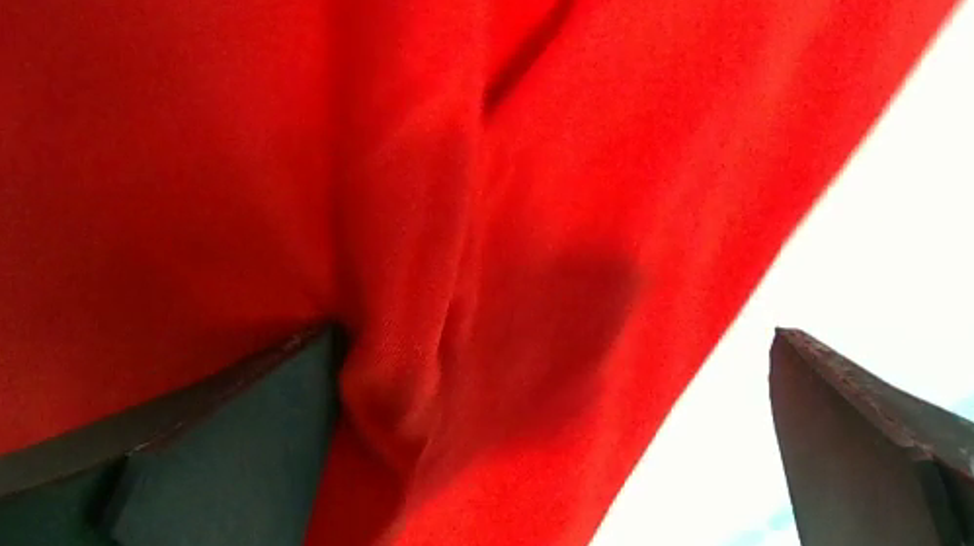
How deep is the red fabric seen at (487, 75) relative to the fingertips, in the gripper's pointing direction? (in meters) Estimated 0.032 meters.
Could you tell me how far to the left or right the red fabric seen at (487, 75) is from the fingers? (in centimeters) Roughly 1.1 centimeters to the left for the red fabric seen at (487, 75).
